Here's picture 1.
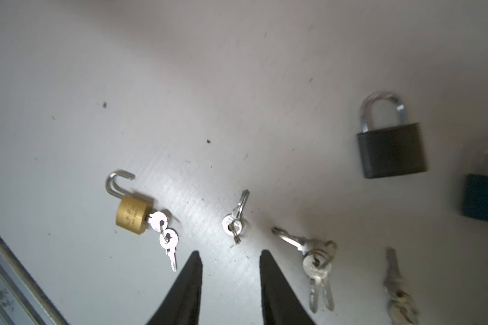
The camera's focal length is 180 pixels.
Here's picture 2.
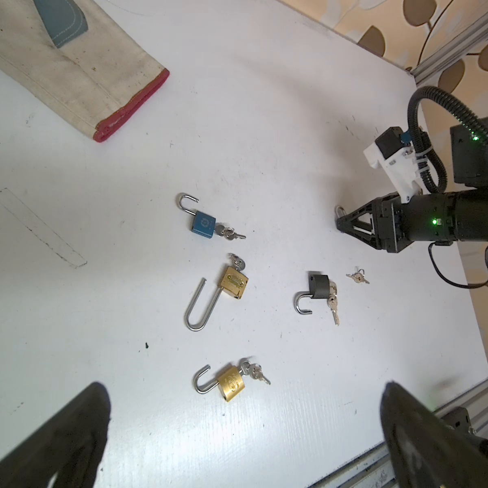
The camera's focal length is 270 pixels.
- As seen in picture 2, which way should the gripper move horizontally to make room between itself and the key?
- Left
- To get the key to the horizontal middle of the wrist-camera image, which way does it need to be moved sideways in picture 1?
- Right
